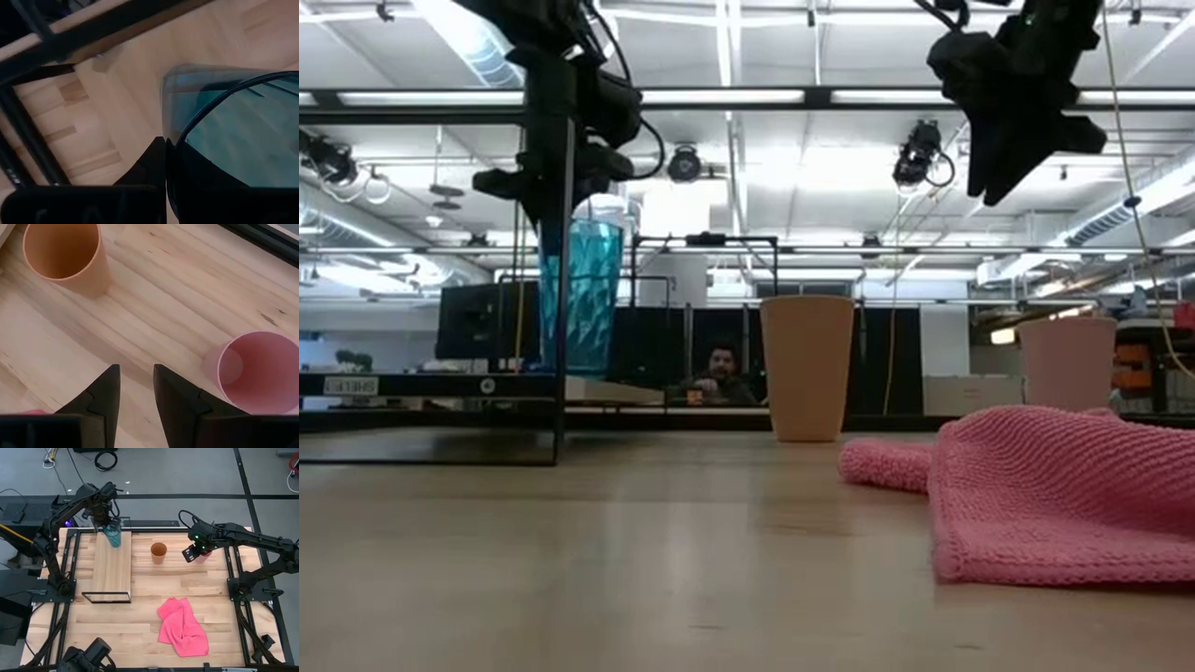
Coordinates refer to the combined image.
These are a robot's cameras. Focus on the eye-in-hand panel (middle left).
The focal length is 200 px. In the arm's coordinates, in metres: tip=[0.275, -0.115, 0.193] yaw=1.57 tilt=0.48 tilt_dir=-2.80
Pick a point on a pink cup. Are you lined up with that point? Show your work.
Pink cup: at (262, 373)
Where the gripper would land: (151, 362)
Gap right in the image ≈ 0.135 m
Gap up in the image ≈ -0.012 m
Image right, in the arm's axes = (cos(yaw), sin(yaw)) = (cos(1.57), sin(1.57)) = (0.001, 1.000)
Image up, in the arm's axes = (-sin(yaw), cos(yaw)) = (-1.000, 0.001)
Move = gap right · image right + gap up · image up = 0.135 · (0.001, 1.000) + (-0.012) · (-1.000, 0.001) = (0.012, 0.135) m
New position = tip + move = (0.275, -0.115) + (0.012, 0.135) = (0.287, 0.020) m
Distance to move = √(0.012² + 0.135²) = 0.136 m
Lined up (within 0.02 m)? 0.136 ≥ 0.02, so no
